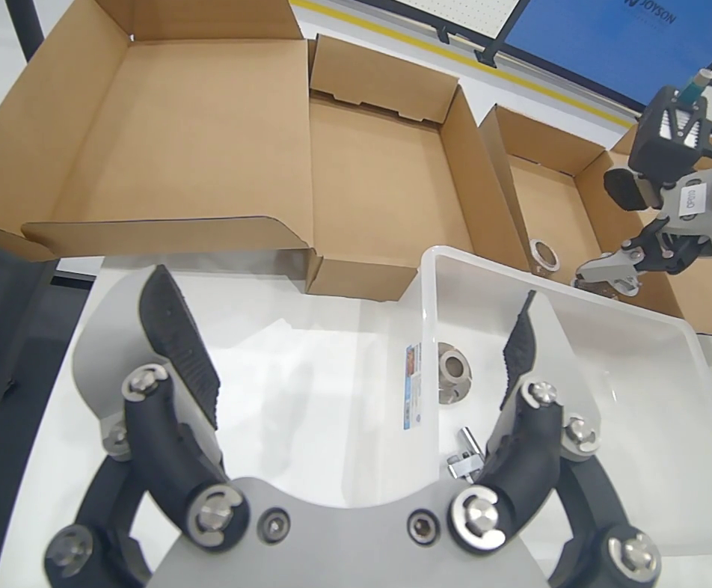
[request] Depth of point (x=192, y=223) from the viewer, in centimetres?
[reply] About 23.2 centimetres.
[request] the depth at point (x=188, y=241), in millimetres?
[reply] About 252 millimetres.
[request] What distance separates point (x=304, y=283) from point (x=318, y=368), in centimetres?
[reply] About 7.7 centimetres.
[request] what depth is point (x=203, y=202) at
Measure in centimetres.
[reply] About 29.1 centimetres.
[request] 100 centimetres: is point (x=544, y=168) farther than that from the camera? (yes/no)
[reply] No.
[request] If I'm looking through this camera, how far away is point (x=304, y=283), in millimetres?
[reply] About 328 millimetres.
